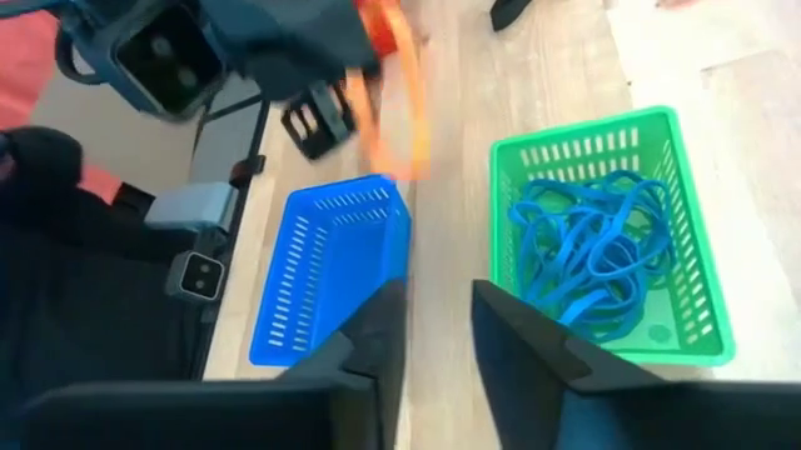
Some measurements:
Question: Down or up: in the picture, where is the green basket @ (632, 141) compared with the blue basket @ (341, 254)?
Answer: Up

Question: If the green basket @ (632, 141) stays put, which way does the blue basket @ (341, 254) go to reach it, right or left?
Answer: Right

